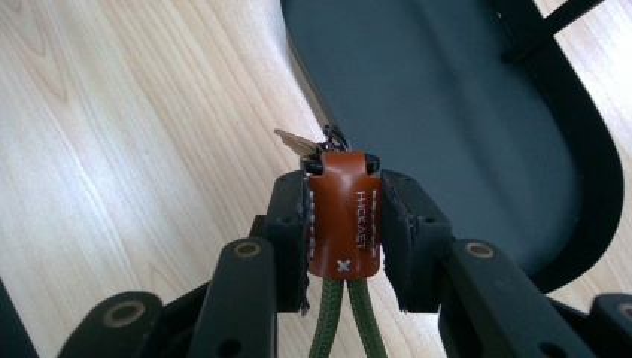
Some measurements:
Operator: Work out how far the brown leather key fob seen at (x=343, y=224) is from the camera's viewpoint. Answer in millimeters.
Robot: 88 mm
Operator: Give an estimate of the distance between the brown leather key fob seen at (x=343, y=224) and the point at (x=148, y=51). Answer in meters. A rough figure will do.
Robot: 0.23 m
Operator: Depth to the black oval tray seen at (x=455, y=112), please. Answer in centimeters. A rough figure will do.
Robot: 24 cm
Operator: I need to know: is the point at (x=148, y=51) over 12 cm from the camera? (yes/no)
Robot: Yes
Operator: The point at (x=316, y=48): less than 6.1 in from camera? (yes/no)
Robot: No
